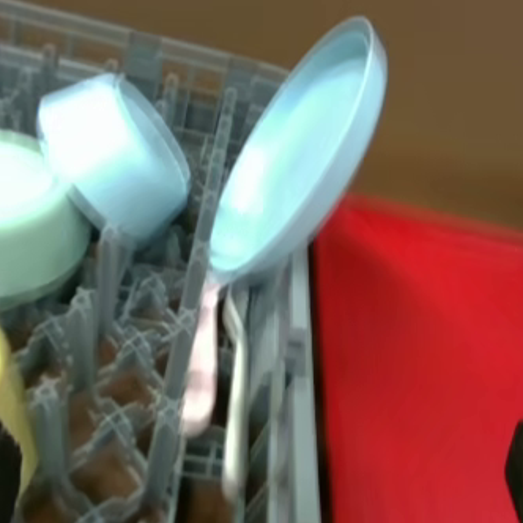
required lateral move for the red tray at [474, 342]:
Right.
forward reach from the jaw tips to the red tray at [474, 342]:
28.5 centimeters.
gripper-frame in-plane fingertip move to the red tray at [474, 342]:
Right 17.7 centimeters / down 17.3 centimeters.
